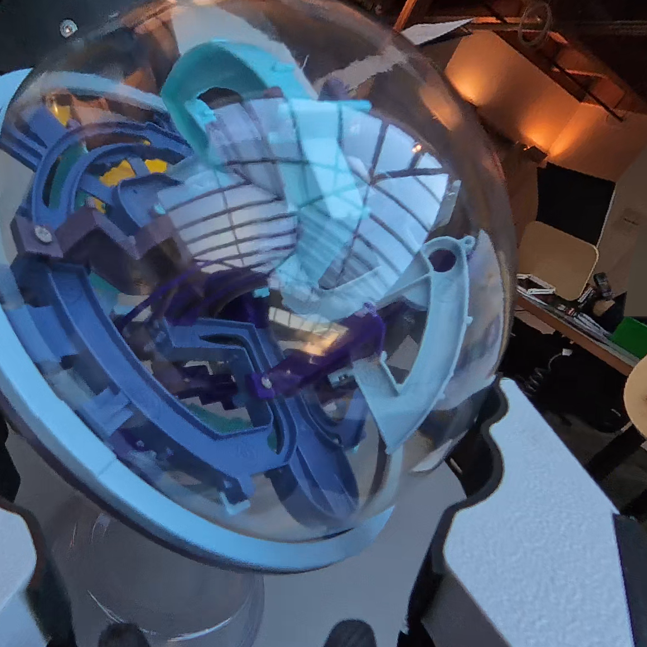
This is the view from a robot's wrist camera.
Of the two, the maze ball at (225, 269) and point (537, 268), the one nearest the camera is the maze ball at (225, 269).
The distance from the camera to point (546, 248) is two hundred fifteen centimetres.
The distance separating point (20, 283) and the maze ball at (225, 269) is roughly four centimetres.
